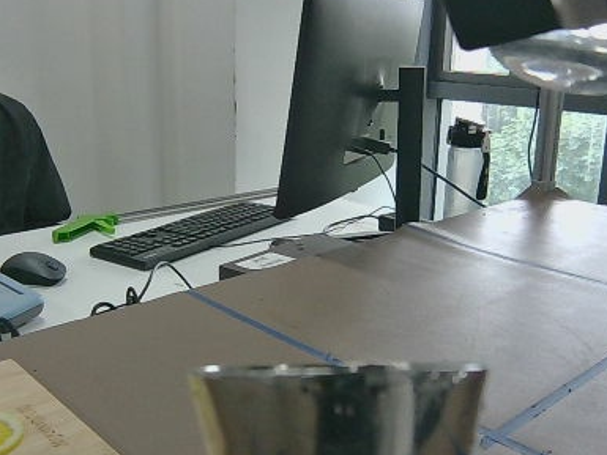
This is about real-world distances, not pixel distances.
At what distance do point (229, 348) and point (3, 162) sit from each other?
109.8 centimetres

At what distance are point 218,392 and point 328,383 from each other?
2.3cm

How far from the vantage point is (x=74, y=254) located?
127.5 cm

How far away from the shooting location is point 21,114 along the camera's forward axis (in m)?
1.614

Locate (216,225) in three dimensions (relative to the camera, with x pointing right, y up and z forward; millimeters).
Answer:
(-168, 3, 1412)

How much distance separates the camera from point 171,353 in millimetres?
671

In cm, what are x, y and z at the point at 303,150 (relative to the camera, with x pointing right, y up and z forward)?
(0.0, 10.6, 100.4)

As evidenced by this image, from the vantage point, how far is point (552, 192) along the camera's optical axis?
1353 mm

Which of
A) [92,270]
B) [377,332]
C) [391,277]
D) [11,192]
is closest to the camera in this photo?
[377,332]

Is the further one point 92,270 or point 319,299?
point 92,270

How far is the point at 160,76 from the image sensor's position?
265.4 cm

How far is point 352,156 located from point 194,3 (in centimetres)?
152.8

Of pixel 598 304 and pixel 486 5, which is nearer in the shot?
pixel 486 5

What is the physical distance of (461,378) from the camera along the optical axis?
5.45 inches

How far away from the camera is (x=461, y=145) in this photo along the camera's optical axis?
1375mm

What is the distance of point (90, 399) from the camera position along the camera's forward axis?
1.922 feet

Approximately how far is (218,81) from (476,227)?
1535 millimetres

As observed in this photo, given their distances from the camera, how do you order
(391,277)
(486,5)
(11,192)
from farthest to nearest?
(11,192)
(391,277)
(486,5)

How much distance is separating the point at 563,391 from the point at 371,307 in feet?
0.752

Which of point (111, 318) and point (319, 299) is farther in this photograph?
point (319, 299)

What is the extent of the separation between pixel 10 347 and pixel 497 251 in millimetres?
644

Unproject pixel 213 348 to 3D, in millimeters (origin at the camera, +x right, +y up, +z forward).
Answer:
(-85, -114, 686)

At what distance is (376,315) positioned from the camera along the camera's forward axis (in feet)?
2.547
